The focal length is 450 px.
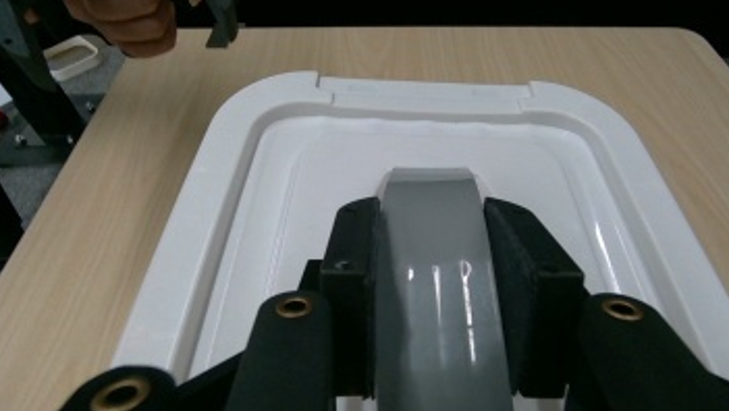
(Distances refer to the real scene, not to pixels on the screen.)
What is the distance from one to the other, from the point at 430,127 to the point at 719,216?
272mm

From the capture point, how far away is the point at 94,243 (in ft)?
1.034

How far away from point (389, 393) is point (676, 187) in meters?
0.355

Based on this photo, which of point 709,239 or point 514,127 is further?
point 709,239

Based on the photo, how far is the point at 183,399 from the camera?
0.065m

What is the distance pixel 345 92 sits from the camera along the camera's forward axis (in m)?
0.191

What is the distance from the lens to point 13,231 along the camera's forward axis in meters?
0.518

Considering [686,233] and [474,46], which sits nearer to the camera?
[686,233]

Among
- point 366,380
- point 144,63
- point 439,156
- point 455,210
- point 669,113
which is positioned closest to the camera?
point 366,380

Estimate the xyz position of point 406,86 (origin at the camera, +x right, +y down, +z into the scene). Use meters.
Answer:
(0.018, -0.052, 0.195)

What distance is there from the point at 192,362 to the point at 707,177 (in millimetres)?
397

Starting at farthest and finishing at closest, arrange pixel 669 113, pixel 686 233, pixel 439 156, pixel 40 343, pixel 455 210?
1. pixel 669 113
2. pixel 40 343
3. pixel 439 156
4. pixel 686 233
5. pixel 455 210

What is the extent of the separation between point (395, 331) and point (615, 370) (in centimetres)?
3.5

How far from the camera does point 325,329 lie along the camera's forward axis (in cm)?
6.4

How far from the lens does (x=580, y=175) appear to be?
0.549ft

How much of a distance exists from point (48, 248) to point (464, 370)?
33.2 cm

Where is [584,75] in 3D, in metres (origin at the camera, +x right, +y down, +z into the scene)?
(0.214, -0.126, 0.425)

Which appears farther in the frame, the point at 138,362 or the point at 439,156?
the point at 439,156

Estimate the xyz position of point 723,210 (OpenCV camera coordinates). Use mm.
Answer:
(267, 4, 320)

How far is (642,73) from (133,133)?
1.550 feet

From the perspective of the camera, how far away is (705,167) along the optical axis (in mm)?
348

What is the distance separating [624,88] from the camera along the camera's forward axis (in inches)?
16.23

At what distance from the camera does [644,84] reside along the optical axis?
0.416 metres
